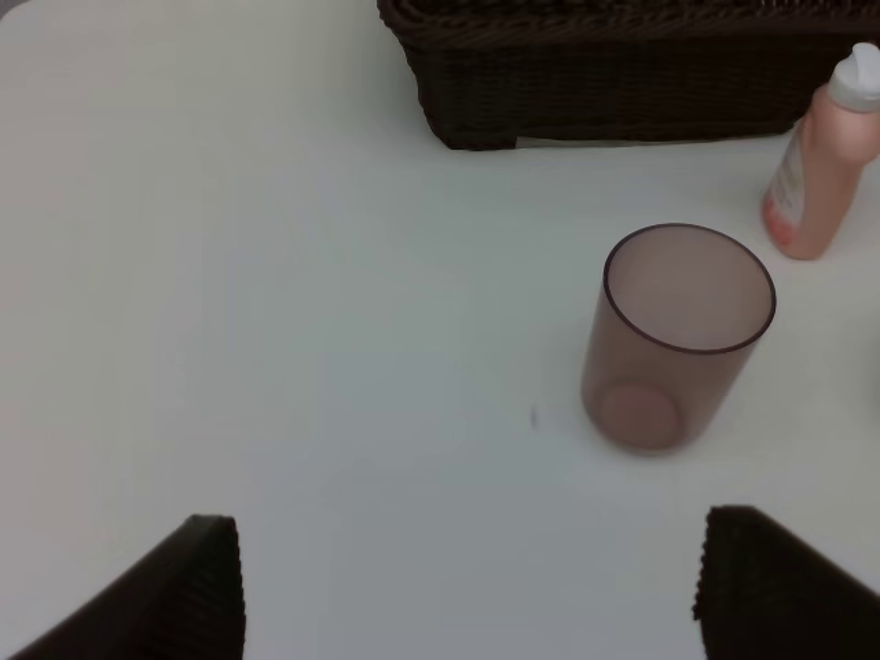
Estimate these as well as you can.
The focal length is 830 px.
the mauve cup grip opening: 6cm
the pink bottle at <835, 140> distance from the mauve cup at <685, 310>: 13cm
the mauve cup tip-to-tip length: 10cm
